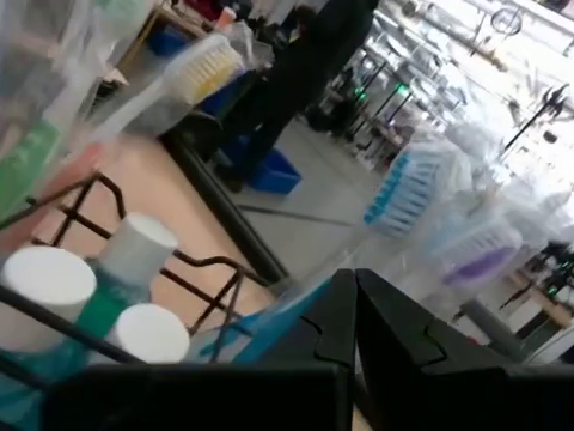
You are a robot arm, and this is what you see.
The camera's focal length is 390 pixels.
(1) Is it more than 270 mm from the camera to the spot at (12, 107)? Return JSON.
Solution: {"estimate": false}
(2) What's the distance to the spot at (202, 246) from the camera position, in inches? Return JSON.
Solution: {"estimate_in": 14.1}
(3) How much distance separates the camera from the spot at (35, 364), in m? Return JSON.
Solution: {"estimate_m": 0.109}
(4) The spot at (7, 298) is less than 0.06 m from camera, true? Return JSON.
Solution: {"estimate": false}
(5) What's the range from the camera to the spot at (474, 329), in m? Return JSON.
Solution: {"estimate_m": 2.284}
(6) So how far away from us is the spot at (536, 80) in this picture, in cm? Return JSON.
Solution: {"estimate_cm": 372.0}
